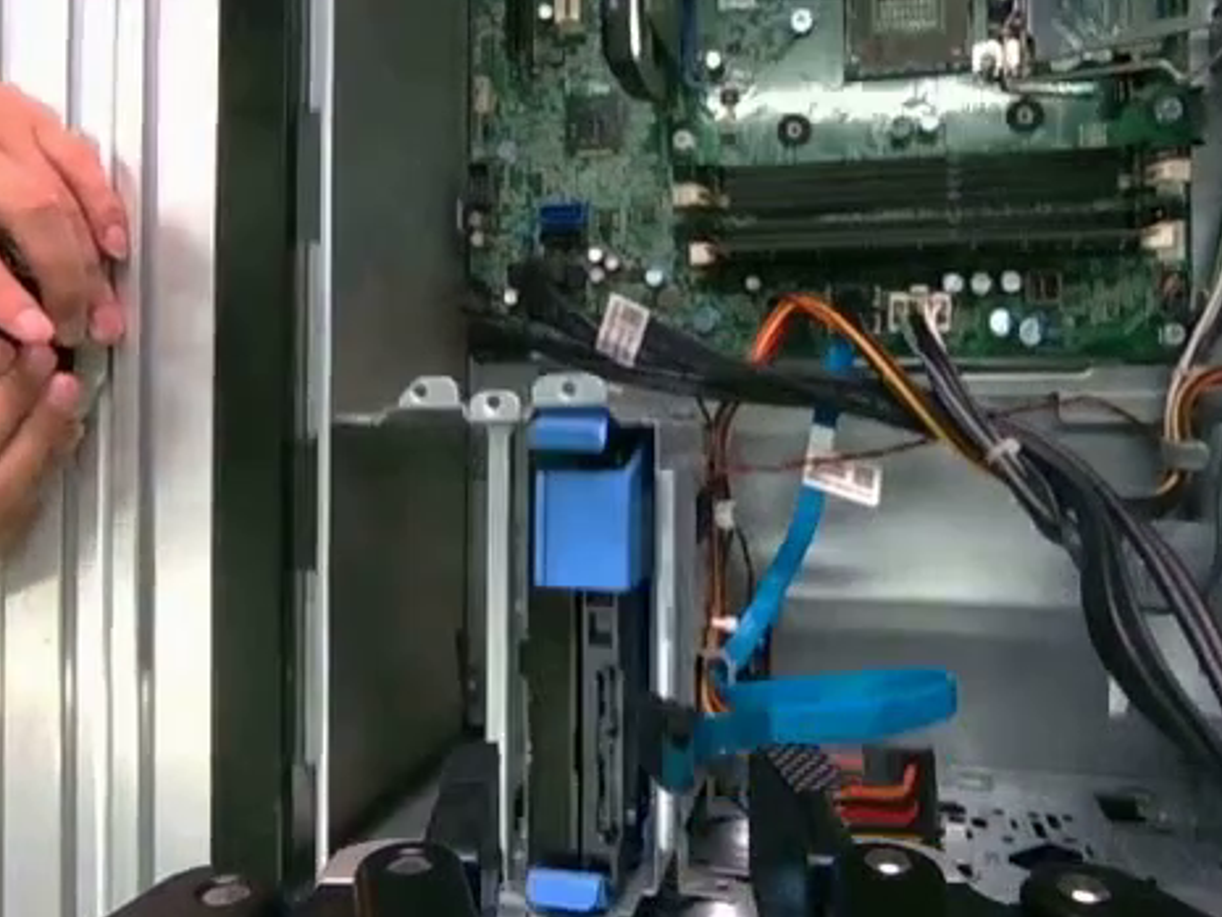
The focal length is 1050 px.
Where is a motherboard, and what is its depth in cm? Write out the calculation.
Location: (844, 22)
Opposite edges: (473, 38), (1209, 58)
Size in pixels = √((1209 - 473)² + (58 - 38)²) = 736 px
Physical size ≈ 25.0 cm
Depth = focal length × physical size / size in pixels = 1050 × 25.0 / 736 = 35.7 cm
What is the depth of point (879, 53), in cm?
35.7
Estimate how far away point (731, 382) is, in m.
0.306
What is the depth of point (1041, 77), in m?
0.338
